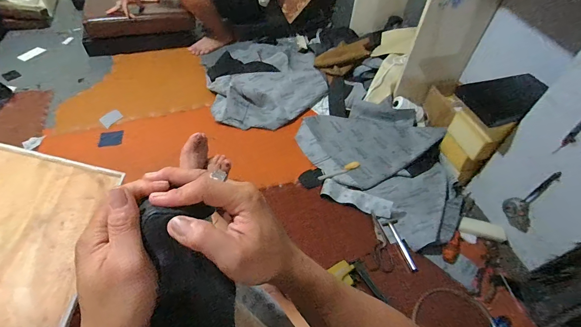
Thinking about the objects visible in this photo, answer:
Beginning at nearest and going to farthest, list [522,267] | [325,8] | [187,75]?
1. [522,267]
2. [187,75]
3. [325,8]

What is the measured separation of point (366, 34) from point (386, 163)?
0.797m

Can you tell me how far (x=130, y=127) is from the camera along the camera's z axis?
1167 mm

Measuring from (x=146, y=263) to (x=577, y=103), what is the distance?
955 millimetres

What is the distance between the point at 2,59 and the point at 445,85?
2.005 m

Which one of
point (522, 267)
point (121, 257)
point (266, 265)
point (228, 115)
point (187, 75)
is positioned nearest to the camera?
point (121, 257)

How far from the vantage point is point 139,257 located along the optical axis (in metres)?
0.250

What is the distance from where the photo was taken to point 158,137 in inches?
43.47

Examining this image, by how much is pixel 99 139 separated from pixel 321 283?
44.11 inches

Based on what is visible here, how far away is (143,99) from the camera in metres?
1.363

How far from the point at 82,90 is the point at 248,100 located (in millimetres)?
740

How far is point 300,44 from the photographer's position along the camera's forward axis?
1.701m

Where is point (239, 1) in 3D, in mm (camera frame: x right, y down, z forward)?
(-255, -808, 1551)

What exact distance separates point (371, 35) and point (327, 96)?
1.543 feet

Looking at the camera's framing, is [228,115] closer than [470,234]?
No

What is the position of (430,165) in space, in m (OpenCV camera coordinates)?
(0.512, 0.009, 1.142)

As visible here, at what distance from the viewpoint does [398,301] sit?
911mm

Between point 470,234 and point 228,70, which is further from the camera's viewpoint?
point 228,70

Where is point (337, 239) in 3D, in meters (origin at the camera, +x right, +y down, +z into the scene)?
(0.155, 0.251, 1.029)

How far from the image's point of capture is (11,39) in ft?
5.040

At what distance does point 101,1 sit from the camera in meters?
1.537

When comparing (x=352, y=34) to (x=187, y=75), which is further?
(x=352, y=34)

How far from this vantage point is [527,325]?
0.910 meters
